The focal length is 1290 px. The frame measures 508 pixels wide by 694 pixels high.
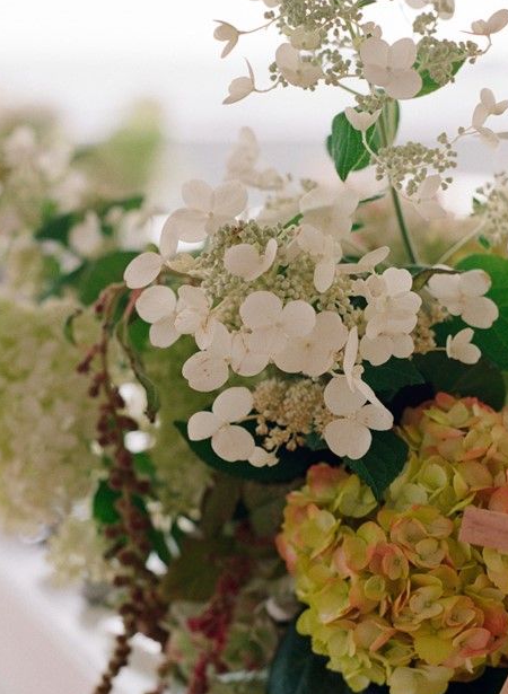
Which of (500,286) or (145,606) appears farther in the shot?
(145,606)

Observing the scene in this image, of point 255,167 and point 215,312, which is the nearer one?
point 215,312

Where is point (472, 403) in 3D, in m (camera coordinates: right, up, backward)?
(0.10, -0.03, -0.62)

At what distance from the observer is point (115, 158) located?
5.96ft

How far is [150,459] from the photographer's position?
2.58 feet

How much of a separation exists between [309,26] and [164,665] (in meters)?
0.41

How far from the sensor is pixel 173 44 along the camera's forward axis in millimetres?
2606

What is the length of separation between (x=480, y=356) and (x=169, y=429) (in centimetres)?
22

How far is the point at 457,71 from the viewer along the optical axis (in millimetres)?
571

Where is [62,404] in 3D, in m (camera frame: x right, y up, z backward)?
(-0.11, -0.03, -0.77)

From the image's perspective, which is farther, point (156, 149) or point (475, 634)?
point (156, 149)

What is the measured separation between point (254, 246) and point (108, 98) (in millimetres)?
2549

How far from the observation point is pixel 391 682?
1.92 ft

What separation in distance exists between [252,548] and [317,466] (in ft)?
0.48

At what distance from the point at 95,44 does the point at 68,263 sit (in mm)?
1726

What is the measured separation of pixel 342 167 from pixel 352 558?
0.18 meters

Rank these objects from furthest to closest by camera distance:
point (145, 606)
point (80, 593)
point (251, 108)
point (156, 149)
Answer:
point (251, 108) → point (156, 149) → point (80, 593) → point (145, 606)

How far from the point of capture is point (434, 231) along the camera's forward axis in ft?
2.65

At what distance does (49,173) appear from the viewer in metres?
1.11

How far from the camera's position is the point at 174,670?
792 mm

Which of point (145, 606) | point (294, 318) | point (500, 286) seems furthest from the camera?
point (145, 606)

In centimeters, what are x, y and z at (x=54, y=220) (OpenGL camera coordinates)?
(-16, 10, -107)

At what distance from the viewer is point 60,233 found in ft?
3.54
